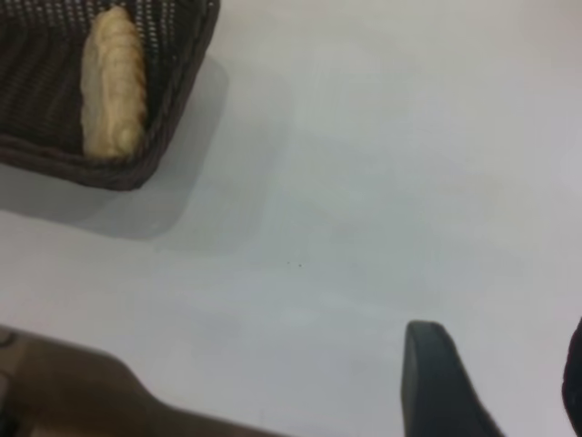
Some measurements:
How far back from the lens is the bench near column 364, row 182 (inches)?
I'd say 19.2 in.
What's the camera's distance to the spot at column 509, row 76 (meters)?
Looks like 0.554 m.
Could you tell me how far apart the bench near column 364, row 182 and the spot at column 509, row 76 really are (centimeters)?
~20.0 cm
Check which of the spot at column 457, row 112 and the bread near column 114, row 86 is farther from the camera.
the spot at column 457, row 112
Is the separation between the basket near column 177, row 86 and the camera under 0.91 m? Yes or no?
Yes
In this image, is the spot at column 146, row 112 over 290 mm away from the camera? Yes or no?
Yes
